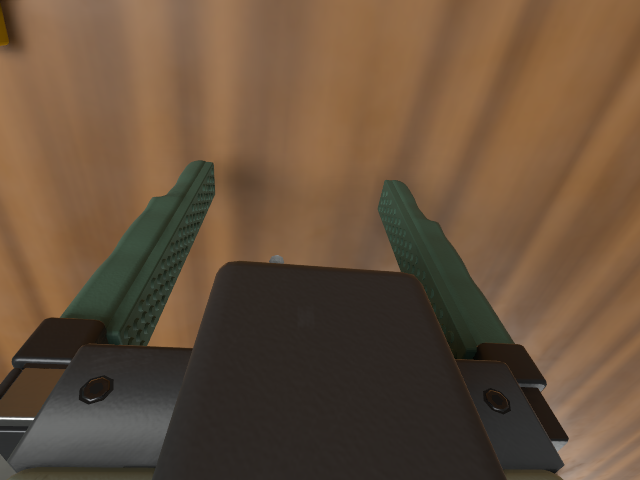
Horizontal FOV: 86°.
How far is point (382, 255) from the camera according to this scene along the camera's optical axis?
0.218 metres

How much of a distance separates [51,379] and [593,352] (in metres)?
0.366

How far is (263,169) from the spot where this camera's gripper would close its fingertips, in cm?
2.8

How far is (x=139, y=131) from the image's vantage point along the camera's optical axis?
0.549ft

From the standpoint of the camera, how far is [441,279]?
106 mm

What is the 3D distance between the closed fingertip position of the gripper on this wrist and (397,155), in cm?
5.6

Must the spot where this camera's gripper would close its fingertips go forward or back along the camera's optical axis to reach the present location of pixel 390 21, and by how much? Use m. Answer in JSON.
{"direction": "back", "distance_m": 0.020}

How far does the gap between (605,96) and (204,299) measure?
0.254 meters

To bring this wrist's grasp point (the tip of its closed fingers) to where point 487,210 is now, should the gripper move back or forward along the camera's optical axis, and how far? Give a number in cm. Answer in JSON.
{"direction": "forward", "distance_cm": 3.6}

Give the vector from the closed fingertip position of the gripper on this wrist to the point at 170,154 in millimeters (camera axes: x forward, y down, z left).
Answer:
(8, -18, 67)

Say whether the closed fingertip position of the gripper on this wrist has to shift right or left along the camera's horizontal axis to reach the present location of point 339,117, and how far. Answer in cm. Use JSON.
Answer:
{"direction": "right", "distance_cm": 1.9}

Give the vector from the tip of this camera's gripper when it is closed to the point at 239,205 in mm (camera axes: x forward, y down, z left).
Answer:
(27, 6, 36)

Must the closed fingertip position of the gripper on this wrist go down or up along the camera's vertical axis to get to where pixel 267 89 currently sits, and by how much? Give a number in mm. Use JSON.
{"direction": "up", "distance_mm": 44}

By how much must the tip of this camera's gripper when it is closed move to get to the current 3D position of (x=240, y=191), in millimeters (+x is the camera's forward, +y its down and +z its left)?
(22, -1, 34)

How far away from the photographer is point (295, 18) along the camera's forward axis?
14.4cm

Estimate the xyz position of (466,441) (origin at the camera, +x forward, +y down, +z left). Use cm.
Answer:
(3.2, 1.9, -1.4)

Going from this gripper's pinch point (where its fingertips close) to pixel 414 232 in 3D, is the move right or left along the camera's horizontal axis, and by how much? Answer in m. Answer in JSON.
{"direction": "right", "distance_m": 0.045}

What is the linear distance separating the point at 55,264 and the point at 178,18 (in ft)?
0.539

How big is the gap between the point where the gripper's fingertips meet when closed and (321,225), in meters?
0.042

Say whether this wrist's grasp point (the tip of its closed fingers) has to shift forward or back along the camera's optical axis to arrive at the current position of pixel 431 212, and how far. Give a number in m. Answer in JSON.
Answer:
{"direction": "forward", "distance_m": 0.035}
